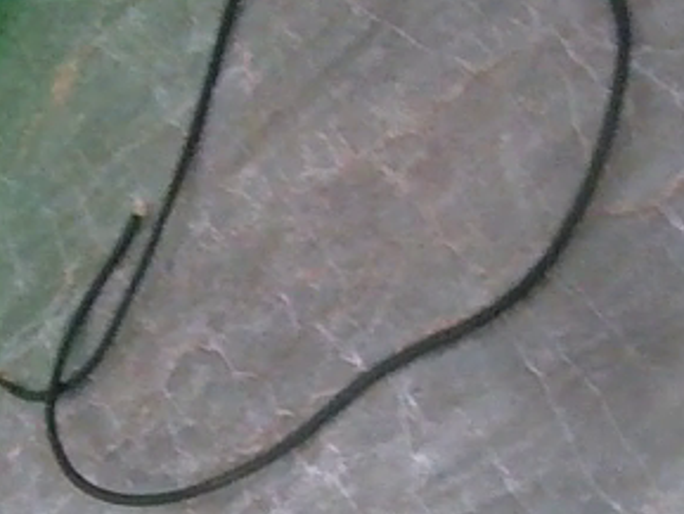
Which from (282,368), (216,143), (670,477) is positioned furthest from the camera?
(216,143)

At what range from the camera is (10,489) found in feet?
0.954

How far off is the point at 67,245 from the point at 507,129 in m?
0.156

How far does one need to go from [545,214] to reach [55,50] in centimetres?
20.7

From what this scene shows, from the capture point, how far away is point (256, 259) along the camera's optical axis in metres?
0.260

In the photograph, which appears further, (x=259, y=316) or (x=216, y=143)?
(x=216, y=143)

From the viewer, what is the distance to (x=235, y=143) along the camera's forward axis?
0.912ft

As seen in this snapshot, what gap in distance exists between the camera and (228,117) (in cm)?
28.3

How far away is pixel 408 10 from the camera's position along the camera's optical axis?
256mm

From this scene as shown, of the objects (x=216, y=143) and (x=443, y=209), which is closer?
(x=443, y=209)

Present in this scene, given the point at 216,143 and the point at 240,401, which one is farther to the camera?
the point at 216,143

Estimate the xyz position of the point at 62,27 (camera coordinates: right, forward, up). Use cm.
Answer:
(-10.0, 34.4, 8.1)

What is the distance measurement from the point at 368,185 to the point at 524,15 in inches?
2.25

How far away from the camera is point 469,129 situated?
0.765ft

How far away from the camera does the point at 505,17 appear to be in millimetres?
237

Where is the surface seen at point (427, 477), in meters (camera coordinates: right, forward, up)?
(0.020, 0.211, -0.051)

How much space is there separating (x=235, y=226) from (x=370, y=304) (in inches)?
2.16

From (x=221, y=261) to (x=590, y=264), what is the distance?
10.9 cm

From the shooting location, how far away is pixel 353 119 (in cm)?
25.5

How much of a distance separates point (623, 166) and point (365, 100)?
0.252 ft

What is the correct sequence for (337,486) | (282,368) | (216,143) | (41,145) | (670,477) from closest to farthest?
(670,477) → (337,486) → (282,368) → (216,143) → (41,145)

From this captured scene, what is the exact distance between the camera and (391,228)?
23.8 centimetres

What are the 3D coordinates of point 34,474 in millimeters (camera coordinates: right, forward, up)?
(-96, 286, -68)
